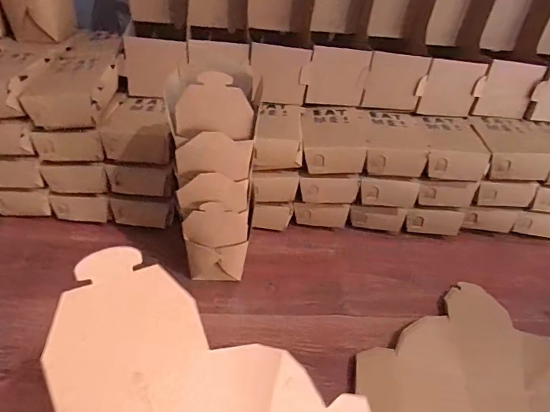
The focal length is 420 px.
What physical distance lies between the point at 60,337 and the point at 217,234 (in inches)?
12.59

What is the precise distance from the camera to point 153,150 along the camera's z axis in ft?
1.901

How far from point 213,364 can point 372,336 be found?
32.6 centimetres

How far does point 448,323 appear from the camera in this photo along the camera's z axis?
0.532 meters

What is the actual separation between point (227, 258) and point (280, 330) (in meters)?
0.111

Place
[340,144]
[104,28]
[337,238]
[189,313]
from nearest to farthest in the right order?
[189,313] → [340,144] → [337,238] → [104,28]

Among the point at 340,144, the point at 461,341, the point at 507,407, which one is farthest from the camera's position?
the point at 340,144

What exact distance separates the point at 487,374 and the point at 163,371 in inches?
16.40

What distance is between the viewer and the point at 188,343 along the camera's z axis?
0.228 meters

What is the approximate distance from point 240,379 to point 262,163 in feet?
1.283

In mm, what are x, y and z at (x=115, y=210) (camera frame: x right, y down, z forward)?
(-239, 6, 629)

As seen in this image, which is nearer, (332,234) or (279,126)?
(279,126)

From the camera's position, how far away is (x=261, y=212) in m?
0.655

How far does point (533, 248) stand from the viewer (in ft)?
2.239

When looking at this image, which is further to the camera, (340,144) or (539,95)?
(539,95)

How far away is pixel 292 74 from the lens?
0.657 metres

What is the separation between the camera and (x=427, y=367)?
47.8 centimetres

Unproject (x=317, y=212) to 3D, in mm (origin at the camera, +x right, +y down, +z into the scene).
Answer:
(67, 11, 667)

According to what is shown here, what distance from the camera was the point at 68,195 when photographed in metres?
0.623

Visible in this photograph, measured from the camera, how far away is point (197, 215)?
0.487 meters

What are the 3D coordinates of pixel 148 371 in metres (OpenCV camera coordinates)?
(-0.063, 0.082, 0.209)

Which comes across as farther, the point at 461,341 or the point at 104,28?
the point at 104,28

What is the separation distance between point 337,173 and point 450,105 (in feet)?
0.816
